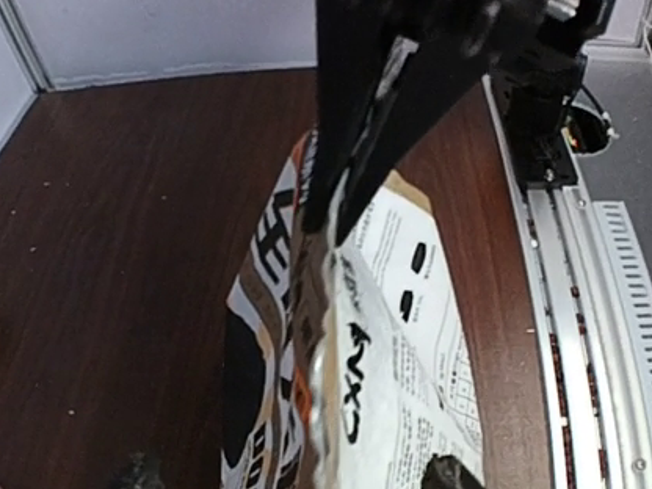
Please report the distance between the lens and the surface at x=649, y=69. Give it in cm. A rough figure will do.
65 centimeters
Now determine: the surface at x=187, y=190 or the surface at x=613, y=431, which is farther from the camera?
the surface at x=187, y=190
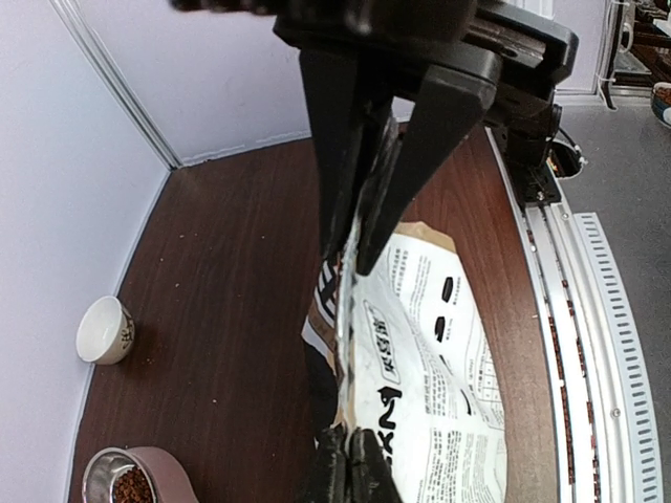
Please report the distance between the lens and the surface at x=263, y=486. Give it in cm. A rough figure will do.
35 centimeters
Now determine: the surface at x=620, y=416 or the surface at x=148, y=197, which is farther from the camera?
the surface at x=148, y=197
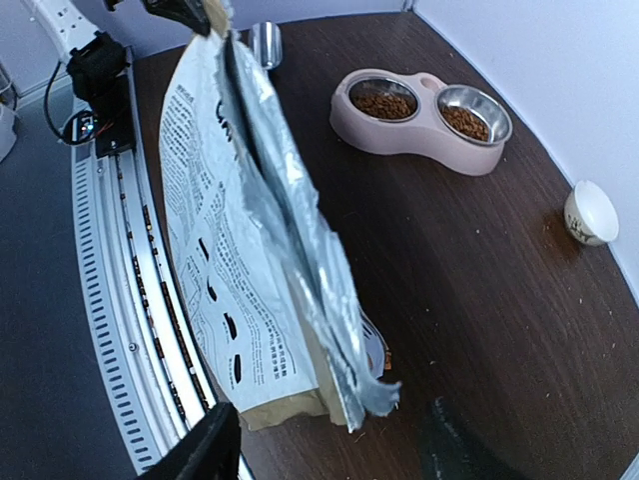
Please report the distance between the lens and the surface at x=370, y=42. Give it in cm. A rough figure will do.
65 centimeters
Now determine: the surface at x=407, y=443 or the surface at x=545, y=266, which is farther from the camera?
the surface at x=545, y=266
